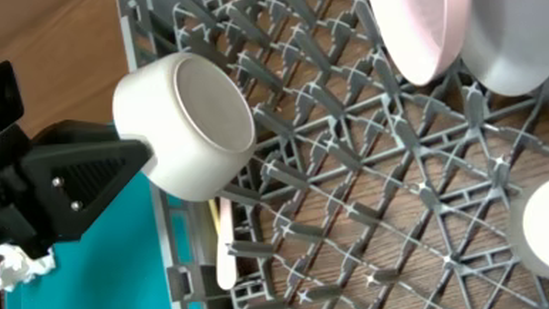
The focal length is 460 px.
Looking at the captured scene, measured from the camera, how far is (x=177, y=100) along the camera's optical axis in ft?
1.052

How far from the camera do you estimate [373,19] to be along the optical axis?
0.418m

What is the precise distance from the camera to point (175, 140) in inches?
12.73

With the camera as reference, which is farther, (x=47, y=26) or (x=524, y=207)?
(x=47, y=26)

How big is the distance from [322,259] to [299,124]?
133 mm

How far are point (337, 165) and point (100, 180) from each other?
22.0 centimetres

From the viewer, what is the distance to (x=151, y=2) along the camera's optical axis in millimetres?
514

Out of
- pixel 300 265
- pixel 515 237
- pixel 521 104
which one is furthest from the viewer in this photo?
pixel 300 265

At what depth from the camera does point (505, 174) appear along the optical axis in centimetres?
36.3

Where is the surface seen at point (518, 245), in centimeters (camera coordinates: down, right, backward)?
(6.0, 15.9, -30.2)

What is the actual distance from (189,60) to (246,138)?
0.241ft

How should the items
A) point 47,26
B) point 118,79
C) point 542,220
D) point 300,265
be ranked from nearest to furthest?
point 542,220 < point 300,265 < point 118,79 < point 47,26

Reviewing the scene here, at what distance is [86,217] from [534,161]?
34.4 cm

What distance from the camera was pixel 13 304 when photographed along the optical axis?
0.582m

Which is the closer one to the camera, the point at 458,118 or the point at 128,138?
the point at 128,138

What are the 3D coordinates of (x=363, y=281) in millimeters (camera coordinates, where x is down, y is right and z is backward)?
(113, 79, -407)

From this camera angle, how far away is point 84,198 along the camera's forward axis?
311 millimetres

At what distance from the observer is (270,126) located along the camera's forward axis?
1.367 feet

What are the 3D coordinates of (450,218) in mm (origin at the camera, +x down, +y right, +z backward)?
(54, 147, -389)

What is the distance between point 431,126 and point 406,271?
12.8cm

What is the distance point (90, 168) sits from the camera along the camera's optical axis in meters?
0.306

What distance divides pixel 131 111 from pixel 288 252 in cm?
20.5

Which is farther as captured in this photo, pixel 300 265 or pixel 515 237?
pixel 300 265
